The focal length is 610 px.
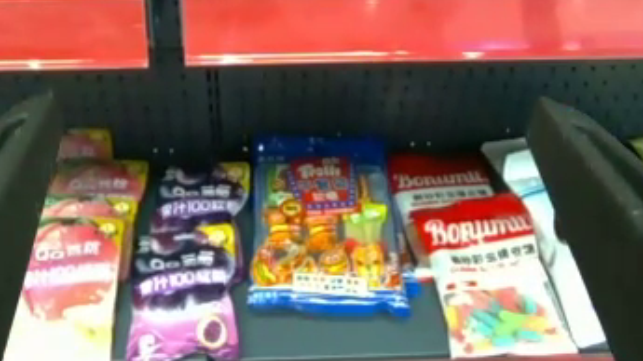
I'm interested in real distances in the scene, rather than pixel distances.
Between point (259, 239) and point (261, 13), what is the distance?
387mm

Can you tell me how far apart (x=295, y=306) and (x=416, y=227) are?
0.159 meters

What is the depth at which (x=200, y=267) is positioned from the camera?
64.4 centimetres

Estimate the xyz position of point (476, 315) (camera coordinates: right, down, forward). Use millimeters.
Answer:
(152, 134, 640)

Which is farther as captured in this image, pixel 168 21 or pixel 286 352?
pixel 286 352

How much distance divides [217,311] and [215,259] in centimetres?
6.5

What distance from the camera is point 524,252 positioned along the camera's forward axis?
0.665 m

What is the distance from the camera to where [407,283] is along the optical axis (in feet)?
2.151

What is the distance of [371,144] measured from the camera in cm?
76.1

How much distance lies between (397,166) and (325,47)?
479 millimetres

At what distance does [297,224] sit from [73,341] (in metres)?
0.255

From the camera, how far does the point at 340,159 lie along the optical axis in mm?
733

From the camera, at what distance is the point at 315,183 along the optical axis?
704mm

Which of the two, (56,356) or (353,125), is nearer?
(56,356)

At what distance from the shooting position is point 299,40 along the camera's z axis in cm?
30.1

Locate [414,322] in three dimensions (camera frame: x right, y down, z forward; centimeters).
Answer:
(9.1, 14.2, 63.7)

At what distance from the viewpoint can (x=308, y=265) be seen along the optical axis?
25.07 inches

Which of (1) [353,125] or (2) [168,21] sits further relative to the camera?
(1) [353,125]

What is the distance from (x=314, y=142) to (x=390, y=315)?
0.226 metres

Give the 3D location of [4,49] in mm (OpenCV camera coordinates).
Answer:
(-159, -66, 288)

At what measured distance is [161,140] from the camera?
0.745 meters

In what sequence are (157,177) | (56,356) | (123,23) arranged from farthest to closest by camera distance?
(157,177) > (56,356) > (123,23)

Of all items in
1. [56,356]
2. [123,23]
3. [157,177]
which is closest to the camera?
[123,23]
